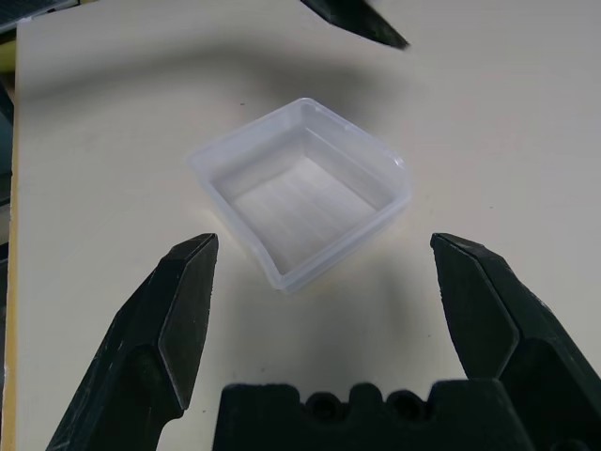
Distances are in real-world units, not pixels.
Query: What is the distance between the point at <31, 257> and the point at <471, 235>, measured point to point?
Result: approx 10.5in
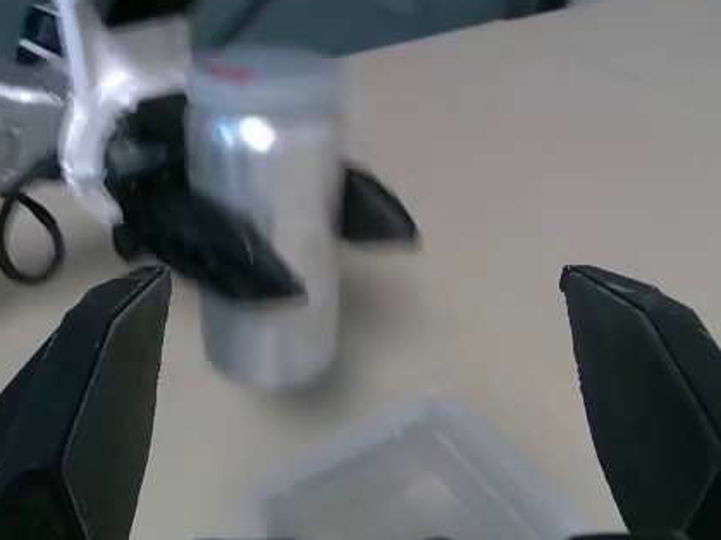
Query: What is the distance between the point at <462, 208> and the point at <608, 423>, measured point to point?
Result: approx 15.1in
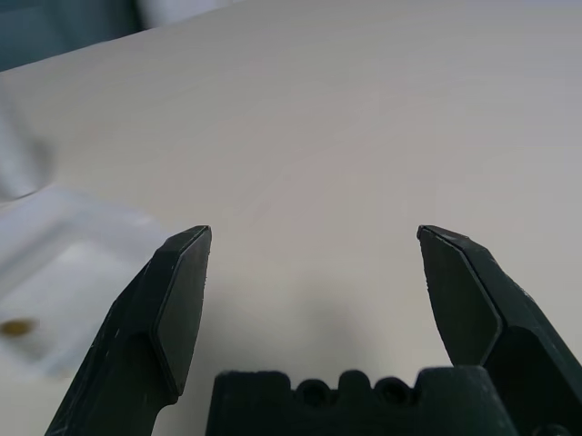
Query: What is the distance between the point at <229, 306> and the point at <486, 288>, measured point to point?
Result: approx 6.2in
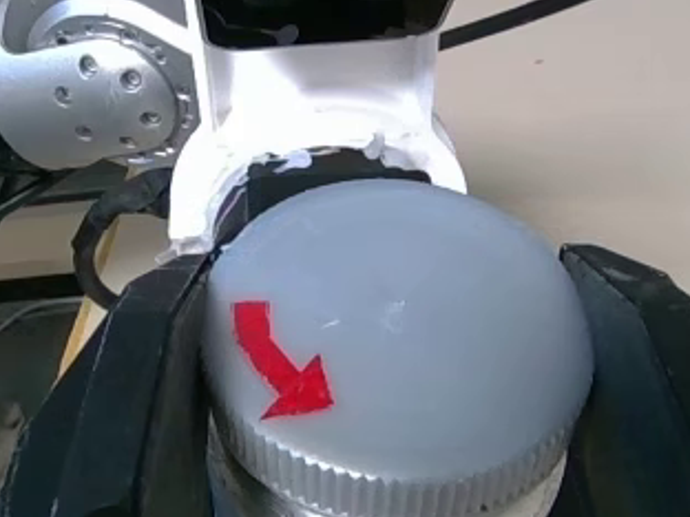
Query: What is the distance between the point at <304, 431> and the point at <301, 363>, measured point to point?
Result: approx 0.3in
